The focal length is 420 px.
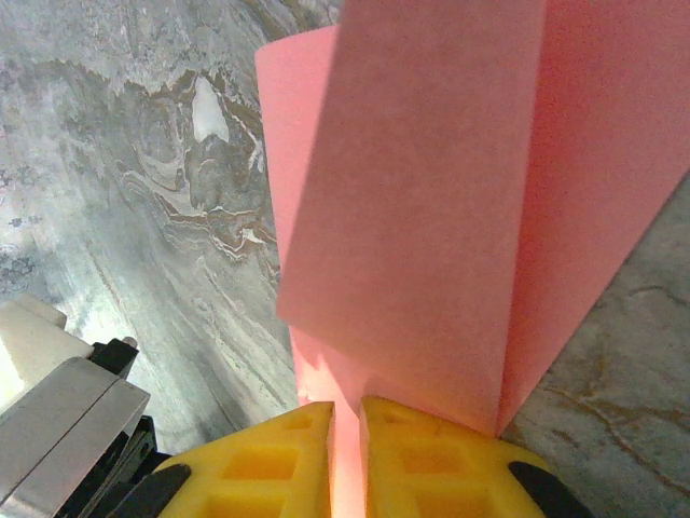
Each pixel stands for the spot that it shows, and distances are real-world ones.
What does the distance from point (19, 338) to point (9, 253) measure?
1.825 feet

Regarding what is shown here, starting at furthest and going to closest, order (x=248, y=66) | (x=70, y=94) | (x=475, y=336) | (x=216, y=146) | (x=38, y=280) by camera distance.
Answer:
(x=38, y=280)
(x=70, y=94)
(x=216, y=146)
(x=248, y=66)
(x=475, y=336)

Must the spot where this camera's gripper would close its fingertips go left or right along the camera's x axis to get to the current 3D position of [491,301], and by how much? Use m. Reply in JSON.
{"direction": "right", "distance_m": 0.021}

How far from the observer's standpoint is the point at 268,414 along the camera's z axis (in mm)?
137

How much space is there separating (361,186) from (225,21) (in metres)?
0.060

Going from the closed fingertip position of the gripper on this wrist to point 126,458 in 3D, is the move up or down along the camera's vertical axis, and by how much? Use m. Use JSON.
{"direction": "down", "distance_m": 0.041}

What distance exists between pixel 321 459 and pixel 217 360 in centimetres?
10.3

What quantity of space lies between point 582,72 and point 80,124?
25.4cm

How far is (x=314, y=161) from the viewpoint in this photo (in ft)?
0.280

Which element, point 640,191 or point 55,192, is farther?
point 55,192

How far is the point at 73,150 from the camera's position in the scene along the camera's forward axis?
0.832 ft

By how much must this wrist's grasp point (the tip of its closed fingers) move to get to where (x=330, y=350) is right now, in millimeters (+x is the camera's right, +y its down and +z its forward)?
(-5, -14, 4)

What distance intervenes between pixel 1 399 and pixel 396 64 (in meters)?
0.116

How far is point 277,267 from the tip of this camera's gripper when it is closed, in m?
0.042

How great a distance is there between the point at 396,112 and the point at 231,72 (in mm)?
57

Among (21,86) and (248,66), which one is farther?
(21,86)

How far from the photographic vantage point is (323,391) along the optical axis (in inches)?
4.08

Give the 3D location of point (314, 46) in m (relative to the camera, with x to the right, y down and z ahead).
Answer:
(-0.006, -0.040, 0.079)

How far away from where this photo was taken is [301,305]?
102 mm

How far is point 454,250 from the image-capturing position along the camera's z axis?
6.6cm

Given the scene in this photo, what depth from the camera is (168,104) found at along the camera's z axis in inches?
5.40

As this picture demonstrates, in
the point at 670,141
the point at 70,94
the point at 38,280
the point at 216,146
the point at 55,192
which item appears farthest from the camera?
the point at 38,280

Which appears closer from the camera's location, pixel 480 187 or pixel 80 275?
pixel 480 187

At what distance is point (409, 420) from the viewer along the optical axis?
0.256 ft

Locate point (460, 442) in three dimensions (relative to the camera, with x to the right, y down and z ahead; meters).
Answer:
(0.019, 0.031, 0.070)

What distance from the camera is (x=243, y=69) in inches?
3.99

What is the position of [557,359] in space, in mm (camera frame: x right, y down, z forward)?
(30, 14, 60)
